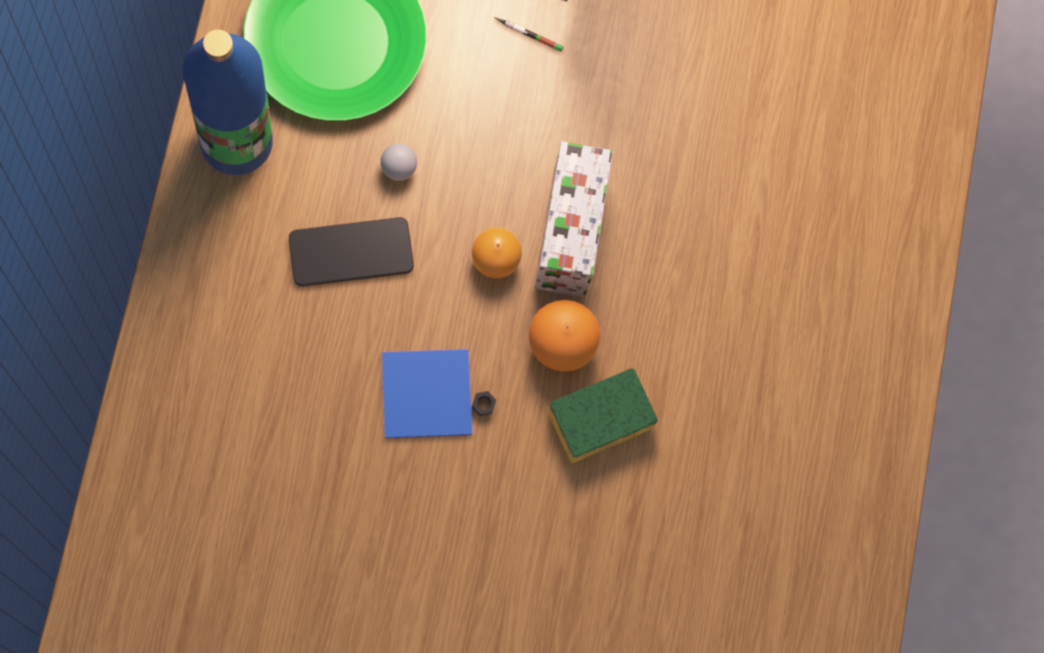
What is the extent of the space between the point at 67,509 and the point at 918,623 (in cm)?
136.3

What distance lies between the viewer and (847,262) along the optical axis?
255.0 centimetres

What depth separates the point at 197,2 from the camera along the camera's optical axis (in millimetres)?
3458

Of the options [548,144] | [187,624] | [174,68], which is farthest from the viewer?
[174,68]

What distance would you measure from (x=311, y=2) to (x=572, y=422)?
0.619 meters

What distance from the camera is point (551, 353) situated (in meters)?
2.430

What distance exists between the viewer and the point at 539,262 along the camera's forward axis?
8.100 ft

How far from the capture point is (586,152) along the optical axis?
246.0 cm

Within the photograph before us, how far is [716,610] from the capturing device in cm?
243.2

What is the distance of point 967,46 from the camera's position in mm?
2632

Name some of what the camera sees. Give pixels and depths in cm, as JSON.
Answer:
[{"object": "sponge", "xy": [602, 415], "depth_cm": 244.0}, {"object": "phone", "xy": [351, 251], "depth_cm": 250.2}]

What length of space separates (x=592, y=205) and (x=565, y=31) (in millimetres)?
275

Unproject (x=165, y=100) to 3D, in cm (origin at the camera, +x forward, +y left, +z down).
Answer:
(334.4, 56.9, -36.0)

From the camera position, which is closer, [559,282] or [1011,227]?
[559,282]

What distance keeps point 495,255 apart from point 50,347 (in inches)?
28.84

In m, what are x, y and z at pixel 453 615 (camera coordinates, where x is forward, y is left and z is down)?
(2.410, 0.079, 0.332)

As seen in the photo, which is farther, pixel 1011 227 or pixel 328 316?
pixel 1011 227

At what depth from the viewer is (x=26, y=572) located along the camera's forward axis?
301.5cm
